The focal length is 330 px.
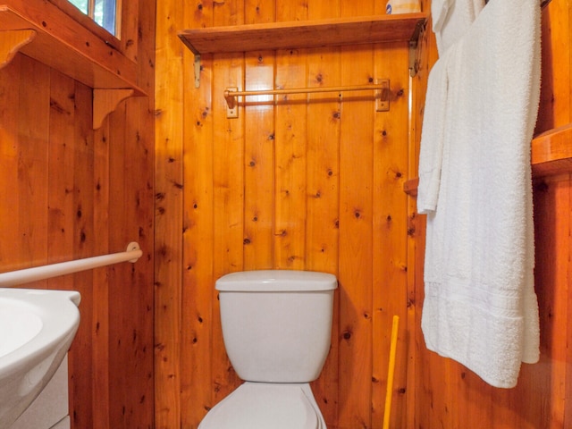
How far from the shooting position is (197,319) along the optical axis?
1.43 m

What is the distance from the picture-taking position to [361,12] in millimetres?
1350

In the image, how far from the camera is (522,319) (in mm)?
585

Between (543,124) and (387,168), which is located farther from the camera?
(387,168)

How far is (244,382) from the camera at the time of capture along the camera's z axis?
134 cm

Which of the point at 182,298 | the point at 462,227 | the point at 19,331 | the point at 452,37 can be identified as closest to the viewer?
the point at 19,331

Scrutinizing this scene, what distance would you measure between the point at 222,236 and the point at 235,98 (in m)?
0.59

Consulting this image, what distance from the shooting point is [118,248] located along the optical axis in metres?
1.23

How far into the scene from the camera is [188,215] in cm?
144

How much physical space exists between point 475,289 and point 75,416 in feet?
3.85

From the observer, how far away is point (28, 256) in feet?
2.80

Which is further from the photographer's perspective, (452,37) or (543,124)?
(452,37)

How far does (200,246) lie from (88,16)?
879 mm

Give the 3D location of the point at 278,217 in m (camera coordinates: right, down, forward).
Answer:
(-0.03, 0.01, 1.39)

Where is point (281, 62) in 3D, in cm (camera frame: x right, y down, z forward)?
(-2, -64, 139)

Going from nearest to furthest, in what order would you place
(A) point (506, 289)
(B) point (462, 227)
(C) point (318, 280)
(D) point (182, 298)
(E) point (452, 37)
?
(A) point (506, 289), (B) point (462, 227), (E) point (452, 37), (C) point (318, 280), (D) point (182, 298)

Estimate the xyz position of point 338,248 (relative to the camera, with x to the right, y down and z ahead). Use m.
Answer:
(0.22, 0.14, 1.36)

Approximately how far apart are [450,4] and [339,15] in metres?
0.57

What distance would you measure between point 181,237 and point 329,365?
0.82m

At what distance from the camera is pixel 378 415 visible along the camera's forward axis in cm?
133

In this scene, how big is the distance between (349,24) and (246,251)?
958 millimetres

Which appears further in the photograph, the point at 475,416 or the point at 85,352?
the point at 85,352

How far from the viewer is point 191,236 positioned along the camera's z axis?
56.7 inches
